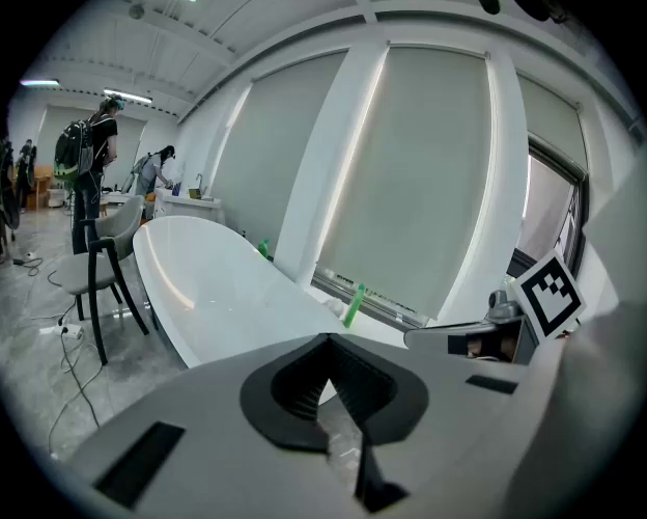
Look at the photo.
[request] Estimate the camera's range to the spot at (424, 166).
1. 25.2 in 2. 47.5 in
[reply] 1. 25.2 in
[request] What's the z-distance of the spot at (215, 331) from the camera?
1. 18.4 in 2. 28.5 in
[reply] 2. 28.5 in
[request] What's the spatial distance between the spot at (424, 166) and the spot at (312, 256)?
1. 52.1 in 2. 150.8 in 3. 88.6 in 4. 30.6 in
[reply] 4. 30.6 in
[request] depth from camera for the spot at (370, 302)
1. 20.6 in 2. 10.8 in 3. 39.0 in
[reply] 3. 39.0 in
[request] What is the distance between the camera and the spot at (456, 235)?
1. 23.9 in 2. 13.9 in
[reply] 1. 23.9 in
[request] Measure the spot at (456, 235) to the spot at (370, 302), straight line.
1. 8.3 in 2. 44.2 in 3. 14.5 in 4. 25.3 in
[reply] 4. 25.3 in
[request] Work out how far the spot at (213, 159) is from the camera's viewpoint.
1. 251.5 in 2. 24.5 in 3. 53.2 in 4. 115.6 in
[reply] 3. 53.2 in
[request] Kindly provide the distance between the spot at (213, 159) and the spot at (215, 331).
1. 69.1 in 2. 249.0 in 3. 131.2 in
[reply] 1. 69.1 in
